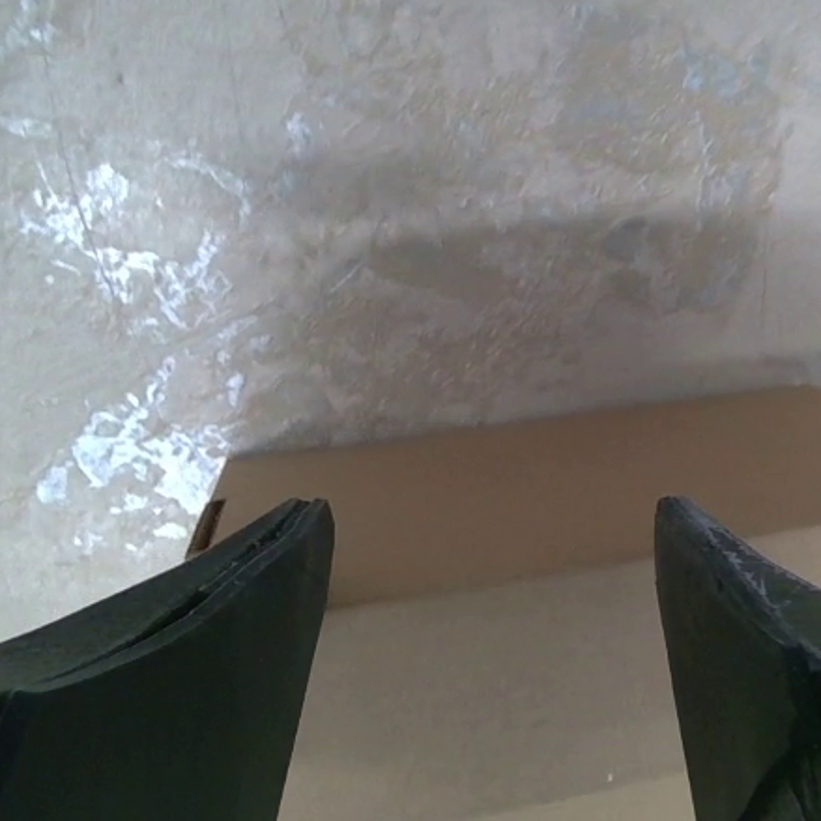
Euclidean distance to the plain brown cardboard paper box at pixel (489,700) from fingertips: 4 centimetres
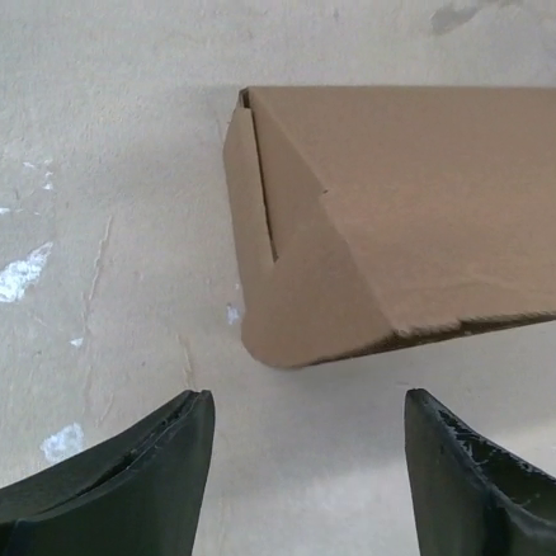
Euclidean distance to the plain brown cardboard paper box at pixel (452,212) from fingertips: 6 centimetres
